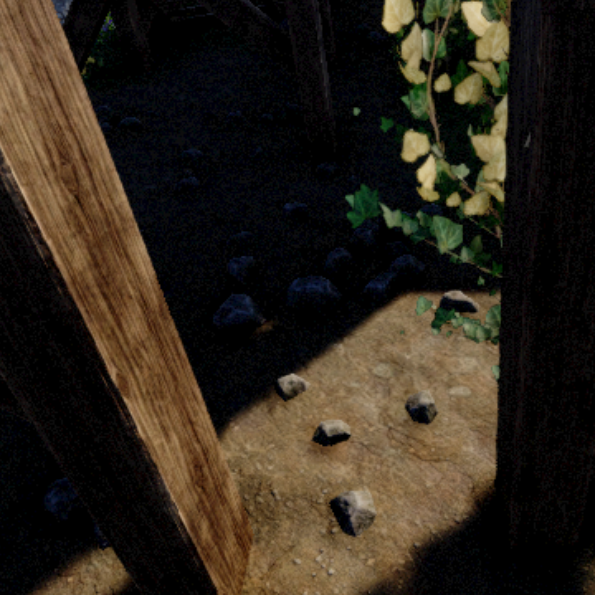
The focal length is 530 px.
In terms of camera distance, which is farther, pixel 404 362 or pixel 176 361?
pixel 404 362

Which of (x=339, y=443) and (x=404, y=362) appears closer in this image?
(x=339, y=443)

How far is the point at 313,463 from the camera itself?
2.58m

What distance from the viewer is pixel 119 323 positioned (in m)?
1.39

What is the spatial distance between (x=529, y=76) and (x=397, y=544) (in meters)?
1.84

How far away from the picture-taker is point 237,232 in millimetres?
4676

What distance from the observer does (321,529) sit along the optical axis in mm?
2293

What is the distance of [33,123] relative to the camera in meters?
1.12

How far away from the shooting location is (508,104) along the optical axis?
1.41 m

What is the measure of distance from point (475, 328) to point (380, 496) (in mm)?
896

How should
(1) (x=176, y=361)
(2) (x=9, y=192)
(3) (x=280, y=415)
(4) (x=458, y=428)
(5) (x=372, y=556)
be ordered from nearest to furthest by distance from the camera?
(2) (x=9, y=192), (1) (x=176, y=361), (5) (x=372, y=556), (4) (x=458, y=428), (3) (x=280, y=415)

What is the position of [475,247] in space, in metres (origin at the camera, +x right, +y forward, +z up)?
(0.65, 1.89, 0.19)

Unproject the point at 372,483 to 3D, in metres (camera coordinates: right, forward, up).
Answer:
(0.35, 2.45, -0.85)

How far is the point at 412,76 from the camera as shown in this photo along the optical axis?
4.85 ft

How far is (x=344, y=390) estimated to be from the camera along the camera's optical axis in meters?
2.96

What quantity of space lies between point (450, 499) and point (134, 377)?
157 cm

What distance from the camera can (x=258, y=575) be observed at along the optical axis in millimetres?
2167

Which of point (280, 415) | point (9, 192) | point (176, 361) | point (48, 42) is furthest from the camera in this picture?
point (280, 415)

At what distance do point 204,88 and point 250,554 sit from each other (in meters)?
7.09

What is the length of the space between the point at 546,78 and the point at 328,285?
8.49 ft

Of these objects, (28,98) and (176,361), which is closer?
(28,98)

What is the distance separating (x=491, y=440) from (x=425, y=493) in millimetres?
451

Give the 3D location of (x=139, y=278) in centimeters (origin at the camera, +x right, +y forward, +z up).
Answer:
(-44, 150, 5)
